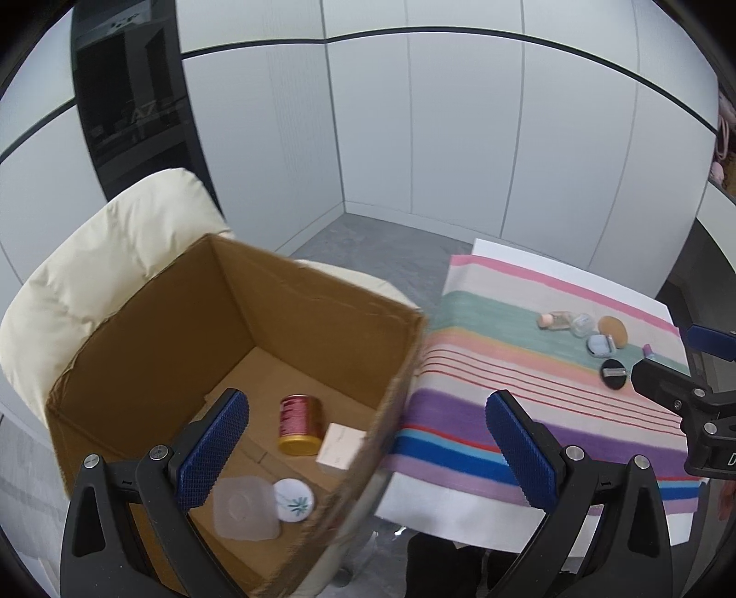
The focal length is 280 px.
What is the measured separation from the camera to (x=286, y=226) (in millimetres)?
1271

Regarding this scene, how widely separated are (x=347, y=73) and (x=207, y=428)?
4.846ft

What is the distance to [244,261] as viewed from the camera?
28.8 cm

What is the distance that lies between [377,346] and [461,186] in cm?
115.0

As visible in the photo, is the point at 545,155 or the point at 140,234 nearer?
the point at 140,234

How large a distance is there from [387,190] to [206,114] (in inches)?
37.92

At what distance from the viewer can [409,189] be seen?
1.304m

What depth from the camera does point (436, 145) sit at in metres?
1.070

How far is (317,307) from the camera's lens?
10.79 inches

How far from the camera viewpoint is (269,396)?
1.256 feet

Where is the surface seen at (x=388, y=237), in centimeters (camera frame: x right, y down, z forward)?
(11.5, -37.5, 140.5)

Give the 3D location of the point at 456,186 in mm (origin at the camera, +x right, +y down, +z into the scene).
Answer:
(416, -570, 1162)

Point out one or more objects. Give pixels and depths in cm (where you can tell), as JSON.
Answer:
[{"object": "round white compact", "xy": [294, 500], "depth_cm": 26.8}, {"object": "black compact", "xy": [614, 369]}, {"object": "pale carton", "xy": [339, 449], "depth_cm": 28.1}, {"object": "box", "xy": [152, 331], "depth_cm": 25.8}, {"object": "red can", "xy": [300, 424], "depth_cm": 30.1}, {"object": "clear square lid", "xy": [243, 508]}]

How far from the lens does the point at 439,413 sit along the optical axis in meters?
0.316

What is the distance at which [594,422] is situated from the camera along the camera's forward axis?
26.9 centimetres

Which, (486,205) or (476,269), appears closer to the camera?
(476,269)

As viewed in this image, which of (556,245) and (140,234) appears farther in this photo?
(556,245)

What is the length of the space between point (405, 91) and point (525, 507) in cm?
137.8
